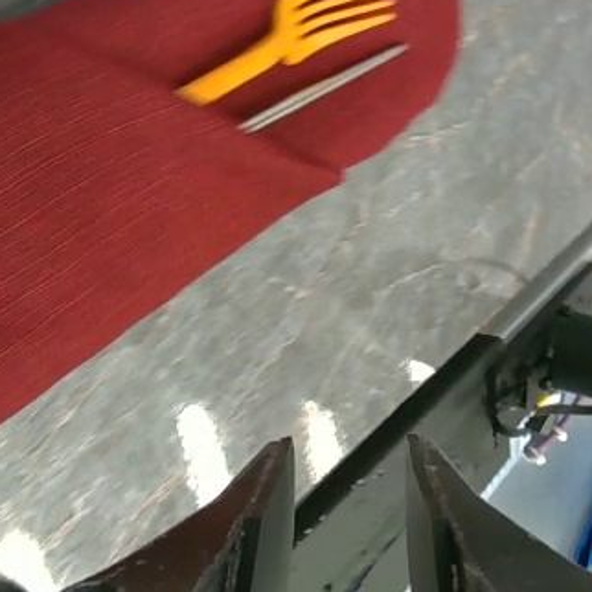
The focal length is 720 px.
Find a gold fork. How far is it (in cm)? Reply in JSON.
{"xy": [318, 13], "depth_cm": 23.8}
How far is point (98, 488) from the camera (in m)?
0.250
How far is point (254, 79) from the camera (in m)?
0.223
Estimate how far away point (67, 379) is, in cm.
22.8
